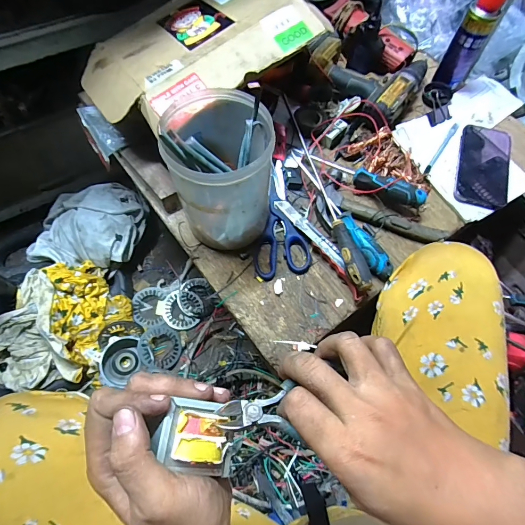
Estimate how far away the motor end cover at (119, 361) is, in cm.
73.1
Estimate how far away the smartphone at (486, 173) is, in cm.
57.6
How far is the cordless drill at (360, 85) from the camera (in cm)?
63.6
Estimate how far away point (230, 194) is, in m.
0.410
